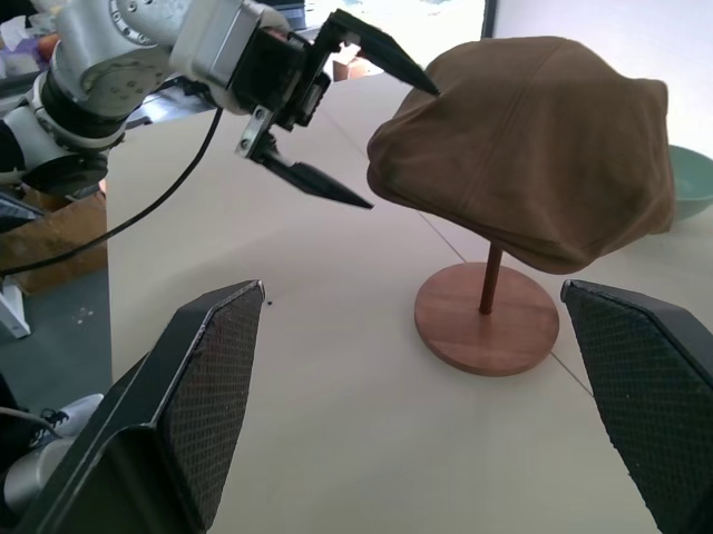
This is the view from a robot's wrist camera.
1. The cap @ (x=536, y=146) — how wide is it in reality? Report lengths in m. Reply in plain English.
My estimate is 0.178 m.
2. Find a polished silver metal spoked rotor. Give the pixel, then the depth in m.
I'd need a view that shows the polished silver metal spoked rotor, and this one doesn't.
